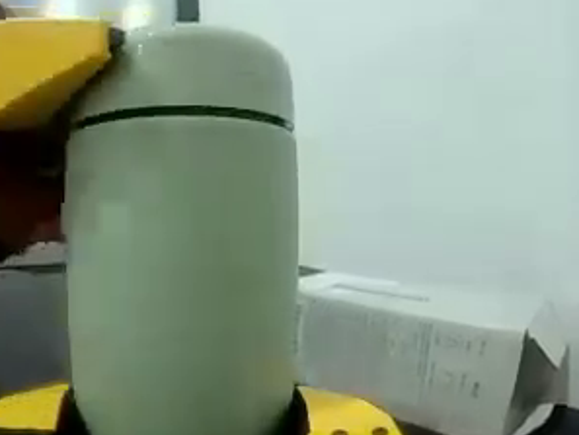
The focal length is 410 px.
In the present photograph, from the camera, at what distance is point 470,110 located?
0.453 metres

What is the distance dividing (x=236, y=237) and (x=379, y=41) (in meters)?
0.559

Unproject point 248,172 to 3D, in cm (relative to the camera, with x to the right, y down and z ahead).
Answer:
(-0.8, -0.9, 8.0)

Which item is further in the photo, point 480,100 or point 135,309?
point 480,100

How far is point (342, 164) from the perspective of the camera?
25.45 inches

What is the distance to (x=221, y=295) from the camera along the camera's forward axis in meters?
0.077

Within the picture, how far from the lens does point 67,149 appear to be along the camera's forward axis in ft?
0.274

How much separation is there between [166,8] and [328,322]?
41.23 inches

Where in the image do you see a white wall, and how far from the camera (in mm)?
(486, 8), 408 mm

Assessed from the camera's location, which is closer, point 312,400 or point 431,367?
point 312,400

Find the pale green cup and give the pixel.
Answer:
[184, 301]

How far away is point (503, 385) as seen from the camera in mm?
174

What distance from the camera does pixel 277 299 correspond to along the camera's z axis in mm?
87

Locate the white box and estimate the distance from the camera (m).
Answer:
(437, 355), 0.201 m

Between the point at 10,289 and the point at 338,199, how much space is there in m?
0.527

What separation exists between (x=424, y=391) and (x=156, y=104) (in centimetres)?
20.4

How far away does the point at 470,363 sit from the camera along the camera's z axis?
0.614 feet

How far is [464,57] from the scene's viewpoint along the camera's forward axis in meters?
0.447

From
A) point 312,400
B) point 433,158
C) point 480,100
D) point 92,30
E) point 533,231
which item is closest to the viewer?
point 92,30

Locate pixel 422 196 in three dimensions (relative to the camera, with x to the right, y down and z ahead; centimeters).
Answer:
(17.7, -2.6, 52.7)
